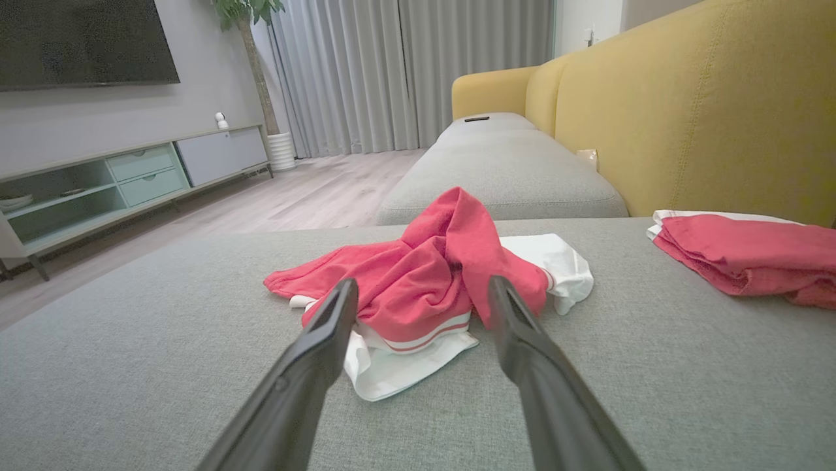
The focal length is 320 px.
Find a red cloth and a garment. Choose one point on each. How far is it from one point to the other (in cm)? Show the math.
Red cloth: pixel (755, 257), depth ≈ 24.7 cm
Garment: pixel (422, 273), depth ≈ 23.2 cm
Gap across the image ≈ 26.8 cm
Depth gap = 24.7 − 23.2 = 1.5 cm
Distance = √(gap across the image² + depth gap²) = √(26.8² + 1.5²) = 26.8 cm
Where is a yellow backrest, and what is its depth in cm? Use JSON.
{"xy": [697, 97], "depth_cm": 50.1}
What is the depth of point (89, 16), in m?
1.831
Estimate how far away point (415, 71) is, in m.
3.552
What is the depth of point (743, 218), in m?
0.345
